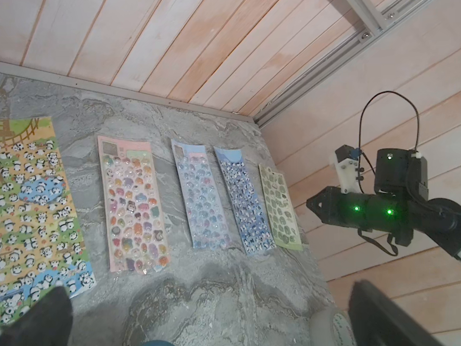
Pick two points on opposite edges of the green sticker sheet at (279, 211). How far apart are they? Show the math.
True span ≈ 18.5 cm
Edge pixels: (269, 168), (289, 248)
Apparent span = √((289 - 269)² + (248 - 168)²) = 82 px
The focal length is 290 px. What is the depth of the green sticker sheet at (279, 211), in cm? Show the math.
Distance from the camera = focal length · true span / apparent span = 290 · 18.5 / 82 = 65.4 cm
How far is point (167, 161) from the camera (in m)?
0.509
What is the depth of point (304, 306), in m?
0.564
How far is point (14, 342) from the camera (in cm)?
7.0
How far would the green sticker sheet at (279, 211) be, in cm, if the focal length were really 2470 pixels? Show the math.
Distance from the camera = focal length · true span / apparent span = 2470 · 18.5 / 82 = 557.3 cm
